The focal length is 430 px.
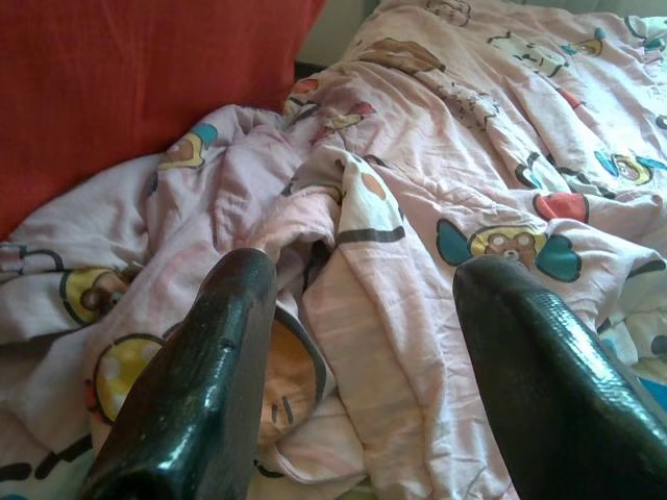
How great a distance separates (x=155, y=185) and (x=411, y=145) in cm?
34.5

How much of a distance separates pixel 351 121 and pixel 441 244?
0.926ft

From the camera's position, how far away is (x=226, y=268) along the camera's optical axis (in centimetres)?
9.0

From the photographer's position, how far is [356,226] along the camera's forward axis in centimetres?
33.2

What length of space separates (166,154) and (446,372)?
335 mm

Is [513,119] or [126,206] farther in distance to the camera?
[513,119]

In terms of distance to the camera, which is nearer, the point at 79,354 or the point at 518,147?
the point at 79,354

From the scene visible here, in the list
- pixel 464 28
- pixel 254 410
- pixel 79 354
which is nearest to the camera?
pixel 254 410

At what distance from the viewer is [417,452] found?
0.299 meters

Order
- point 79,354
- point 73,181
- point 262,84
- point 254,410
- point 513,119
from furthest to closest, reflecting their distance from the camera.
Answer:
point 513,119 > point 262,84 > point 73,181 > point 79,354 > point 254,410

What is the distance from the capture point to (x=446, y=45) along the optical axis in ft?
2.863

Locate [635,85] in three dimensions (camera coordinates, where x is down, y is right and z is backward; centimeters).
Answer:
(-34.0, 61.6, -84.3)

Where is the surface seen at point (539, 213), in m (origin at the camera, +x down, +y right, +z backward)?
(-0.043, 0.229, -0.464)

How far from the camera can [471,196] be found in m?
0.438

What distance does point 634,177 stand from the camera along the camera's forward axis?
2.056 ft

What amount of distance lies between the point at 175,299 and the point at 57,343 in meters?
0.092

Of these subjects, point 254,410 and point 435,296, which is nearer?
point 254,410

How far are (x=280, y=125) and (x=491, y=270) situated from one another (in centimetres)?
60.6

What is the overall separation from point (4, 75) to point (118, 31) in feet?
0.274

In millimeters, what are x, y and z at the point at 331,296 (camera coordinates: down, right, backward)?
(34, -2, -318)

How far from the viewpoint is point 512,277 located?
81 millimetres

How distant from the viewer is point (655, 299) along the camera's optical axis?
0.404 metres

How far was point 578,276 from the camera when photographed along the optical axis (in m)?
0.385
